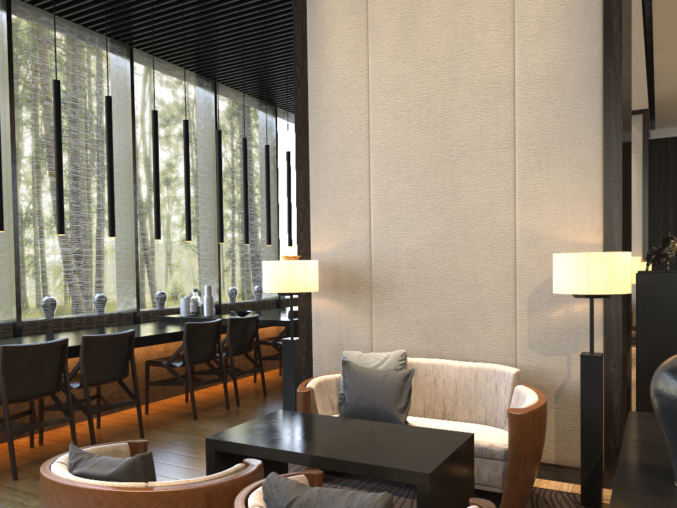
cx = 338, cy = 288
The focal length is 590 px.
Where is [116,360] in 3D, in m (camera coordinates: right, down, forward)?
(-1.65, 0.53, 4.36)

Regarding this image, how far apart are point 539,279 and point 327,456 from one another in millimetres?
1826

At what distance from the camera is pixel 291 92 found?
8.89 meters

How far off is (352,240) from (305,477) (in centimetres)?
228

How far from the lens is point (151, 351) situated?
222 inches

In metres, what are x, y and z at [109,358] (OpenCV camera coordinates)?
(-1.68, 0.51, 4.29)

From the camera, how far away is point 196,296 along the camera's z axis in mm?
6488

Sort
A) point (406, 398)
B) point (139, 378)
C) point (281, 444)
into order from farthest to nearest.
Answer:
point (139, 378) → point (406, 398) → point (281, 444)

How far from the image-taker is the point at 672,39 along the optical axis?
321 inches

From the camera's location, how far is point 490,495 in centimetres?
321

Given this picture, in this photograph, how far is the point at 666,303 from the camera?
358cm

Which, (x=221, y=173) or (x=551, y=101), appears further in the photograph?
(x=221, y=173)

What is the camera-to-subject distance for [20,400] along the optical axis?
374 cm

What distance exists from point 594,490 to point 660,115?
11.7 m

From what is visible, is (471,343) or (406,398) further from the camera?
(471,343)

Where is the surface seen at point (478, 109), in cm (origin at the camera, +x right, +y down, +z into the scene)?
(86, -110, 358)

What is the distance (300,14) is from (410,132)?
1.25m

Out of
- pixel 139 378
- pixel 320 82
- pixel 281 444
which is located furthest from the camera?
pixel 139 378

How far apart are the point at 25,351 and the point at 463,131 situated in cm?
307

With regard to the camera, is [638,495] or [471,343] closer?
[638,495]

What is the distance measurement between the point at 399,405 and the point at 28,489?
7.27 ft

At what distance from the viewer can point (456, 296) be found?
12.1 feet

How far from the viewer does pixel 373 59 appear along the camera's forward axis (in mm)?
3907
